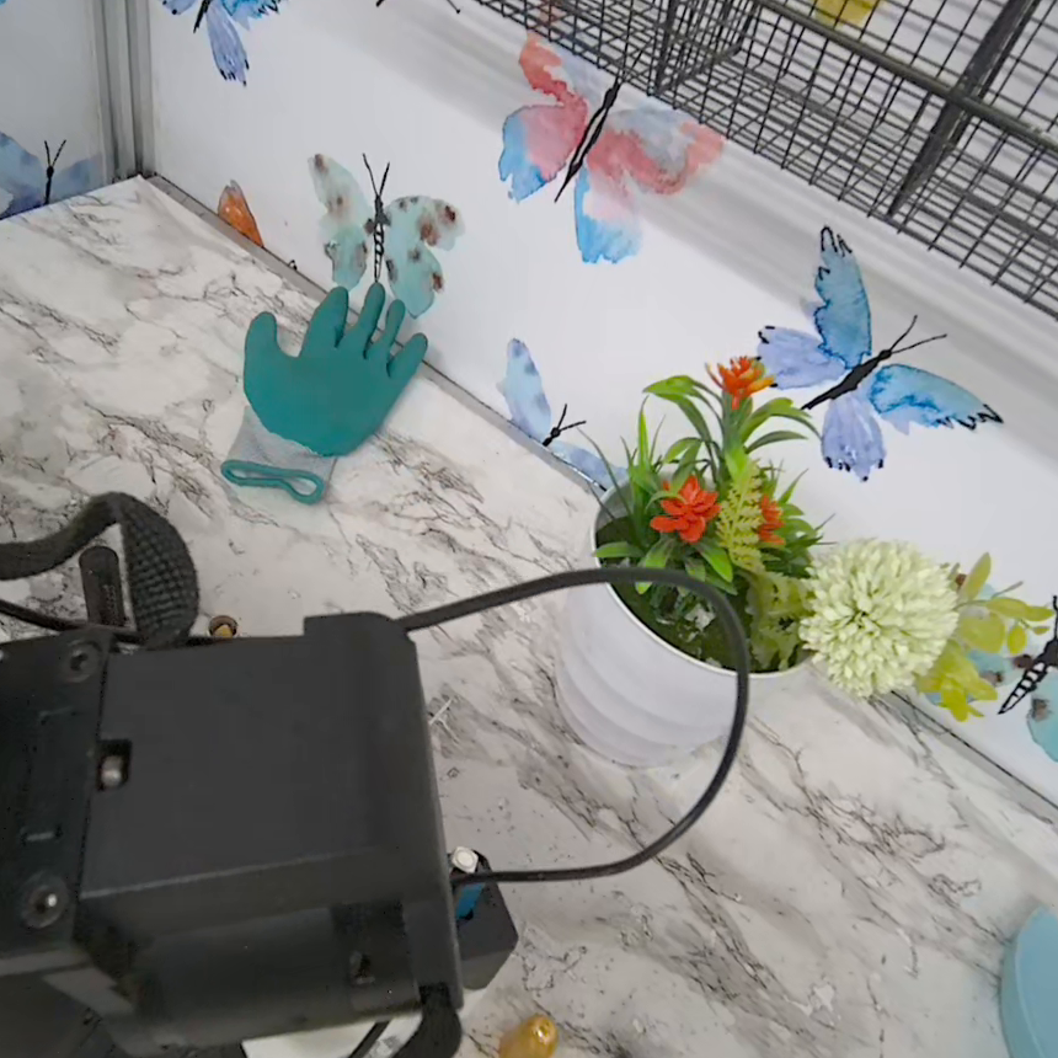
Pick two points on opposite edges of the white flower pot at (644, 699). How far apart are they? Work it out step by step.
Physical size ≈ 8.8 cm
Opposite edges: (561, 639), (706, 742)
Size in pixels = √((706 − 561)² + (742 − 639)²) = 178 px
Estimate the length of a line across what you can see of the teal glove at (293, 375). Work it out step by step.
Physical size ≈ 11.3 cm
Opposite edges: (246, 343), (375, 431)
Size in pixels = √((375 − 246)² + (431 − 343)²) = 156 px
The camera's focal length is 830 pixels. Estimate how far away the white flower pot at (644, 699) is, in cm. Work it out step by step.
Distance = focal length × physical size ÷ size in pixels = 830 × 8.8 ÷ 178 = 41.0 cm
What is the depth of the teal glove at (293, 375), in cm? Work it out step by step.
Distance = focal length × physical size ÷ size in pixels = 830 × 11.3 ÷ 156 = 60.1 cm
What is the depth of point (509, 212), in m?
0.580
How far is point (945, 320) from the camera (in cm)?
45.8
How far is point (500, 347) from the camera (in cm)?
63.9
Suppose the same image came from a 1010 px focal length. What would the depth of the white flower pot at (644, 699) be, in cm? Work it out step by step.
Distance = focal length × physical size ÷ size in pixels = 1010 × 8.8 ÷ 178 = 49.9 cm
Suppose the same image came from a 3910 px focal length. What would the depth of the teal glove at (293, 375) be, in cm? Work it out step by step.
Distance = focal length × physical size ÷ size in pixels = 3910 × 11.3 ÷ 156 = 283.2 cm
